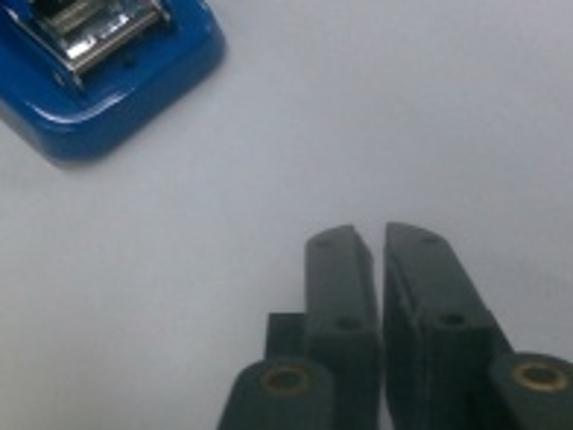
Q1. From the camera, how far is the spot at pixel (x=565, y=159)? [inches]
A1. 5.3 inches from the camera.

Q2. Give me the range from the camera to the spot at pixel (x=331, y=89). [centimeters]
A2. I'd say 14.5 centimeters.

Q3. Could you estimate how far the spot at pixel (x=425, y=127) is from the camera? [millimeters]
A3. The camera is 139 millimeters from the spot at pixel (x=425, y=127).

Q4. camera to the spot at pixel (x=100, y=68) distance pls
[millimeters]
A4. Approximately 138 millimeters.

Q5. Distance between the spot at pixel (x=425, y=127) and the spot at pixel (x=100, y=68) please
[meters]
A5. The distance is about 0.071 meters.

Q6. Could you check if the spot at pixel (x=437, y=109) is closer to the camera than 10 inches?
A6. Yes

